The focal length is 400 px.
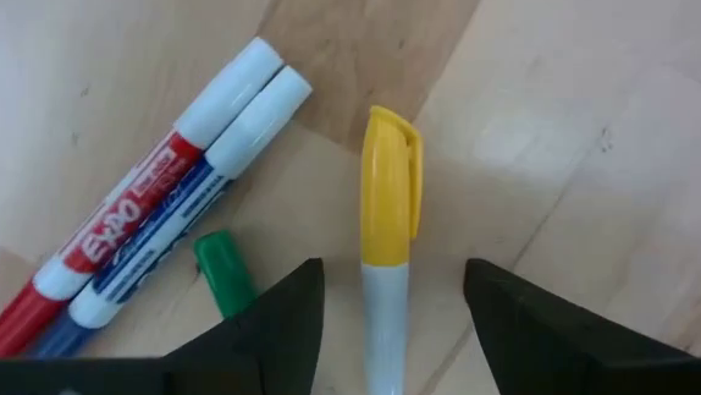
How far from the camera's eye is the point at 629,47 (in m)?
0.088

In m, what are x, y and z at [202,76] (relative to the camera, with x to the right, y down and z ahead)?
(-0.037, -0.030, 0.099)

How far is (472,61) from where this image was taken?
9.2 centimetres

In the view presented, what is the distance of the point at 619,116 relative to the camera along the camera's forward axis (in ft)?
0.299

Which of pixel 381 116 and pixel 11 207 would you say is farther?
pixel 11 207

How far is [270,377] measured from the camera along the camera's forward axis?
0.202 ft

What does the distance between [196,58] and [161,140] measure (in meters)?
0.022

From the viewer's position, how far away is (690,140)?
9.1 centimetres

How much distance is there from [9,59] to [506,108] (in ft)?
0.410

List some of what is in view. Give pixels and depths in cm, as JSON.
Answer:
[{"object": "yellow-capped marker", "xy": [387, 236], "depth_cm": 9.1}, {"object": "green cap", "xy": [222, 272], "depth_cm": 10.0}, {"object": "blue marker", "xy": [176, 230], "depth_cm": 9.9}, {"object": "red marker", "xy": [131, 206], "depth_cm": 9.7}]

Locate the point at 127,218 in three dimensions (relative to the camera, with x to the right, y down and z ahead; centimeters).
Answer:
(-5.5, 0.5, 9.8)

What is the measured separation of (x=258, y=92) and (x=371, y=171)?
0.106ft

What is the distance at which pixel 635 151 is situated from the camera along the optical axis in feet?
0.303

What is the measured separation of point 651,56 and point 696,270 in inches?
2.14

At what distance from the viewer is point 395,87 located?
0.095 metres

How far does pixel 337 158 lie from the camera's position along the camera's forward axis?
10.0 cm
